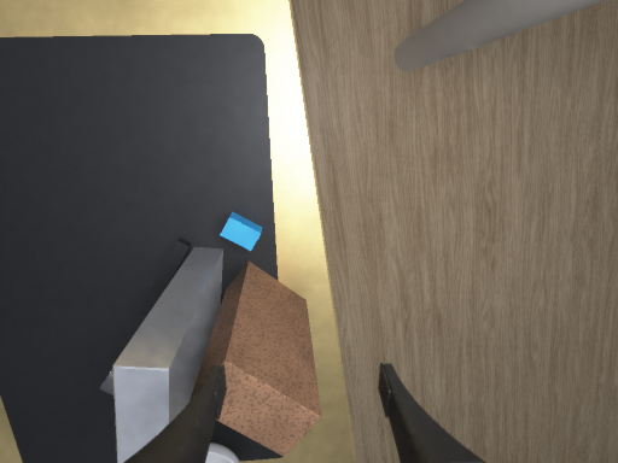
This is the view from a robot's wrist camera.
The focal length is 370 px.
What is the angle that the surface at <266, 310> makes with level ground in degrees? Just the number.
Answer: 90
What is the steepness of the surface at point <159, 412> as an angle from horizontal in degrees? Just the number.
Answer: 0
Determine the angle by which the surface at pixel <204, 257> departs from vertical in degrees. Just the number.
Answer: 0
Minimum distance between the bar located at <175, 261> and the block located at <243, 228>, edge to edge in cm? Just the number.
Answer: 3.4
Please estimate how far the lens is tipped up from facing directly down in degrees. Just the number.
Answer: 17
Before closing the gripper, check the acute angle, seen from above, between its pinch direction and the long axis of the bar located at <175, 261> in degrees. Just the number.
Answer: 59
